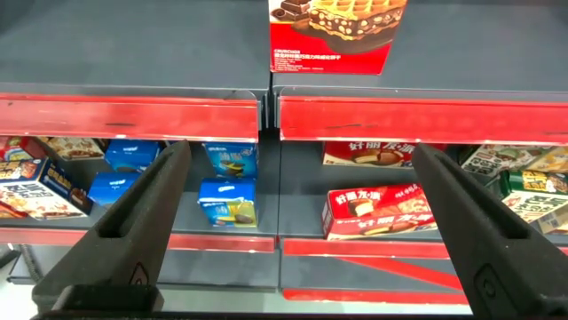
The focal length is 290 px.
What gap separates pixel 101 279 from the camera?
6.5 centimetres

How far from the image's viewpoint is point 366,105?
0.850ft

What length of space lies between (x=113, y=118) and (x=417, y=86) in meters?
0.28

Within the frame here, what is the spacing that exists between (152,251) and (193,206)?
1.872 feet

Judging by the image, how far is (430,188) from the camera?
11.2 cm

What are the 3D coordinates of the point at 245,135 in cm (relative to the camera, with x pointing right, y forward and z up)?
(-3.7, 29.1, 2.4)

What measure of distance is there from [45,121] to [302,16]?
0.829 ft

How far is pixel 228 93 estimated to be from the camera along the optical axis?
0.852 feet

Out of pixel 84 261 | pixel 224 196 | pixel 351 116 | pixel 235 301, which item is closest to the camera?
pixel 84 261

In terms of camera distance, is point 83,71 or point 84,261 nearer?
point 84,261

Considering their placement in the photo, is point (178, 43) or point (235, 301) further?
point (235, 301)

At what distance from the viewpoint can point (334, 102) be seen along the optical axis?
25.8 centimetres

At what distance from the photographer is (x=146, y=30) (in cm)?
30.0

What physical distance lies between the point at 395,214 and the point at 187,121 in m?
0.41

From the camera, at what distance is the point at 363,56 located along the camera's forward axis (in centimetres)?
24.6

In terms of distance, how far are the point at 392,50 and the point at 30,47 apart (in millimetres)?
359

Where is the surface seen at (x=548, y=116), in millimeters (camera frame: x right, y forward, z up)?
(240, 260, 40)

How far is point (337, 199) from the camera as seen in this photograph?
533 millimetres

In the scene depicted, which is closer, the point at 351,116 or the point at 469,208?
the point at 469,208

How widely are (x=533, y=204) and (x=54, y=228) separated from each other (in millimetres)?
932

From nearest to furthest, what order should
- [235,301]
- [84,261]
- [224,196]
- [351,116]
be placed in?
1. [84,261]
2. [351,116]
3. [224,196]
4. [235,301]

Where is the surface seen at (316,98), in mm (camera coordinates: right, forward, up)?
(30, 259, 55)

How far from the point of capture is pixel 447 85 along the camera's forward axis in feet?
0.85
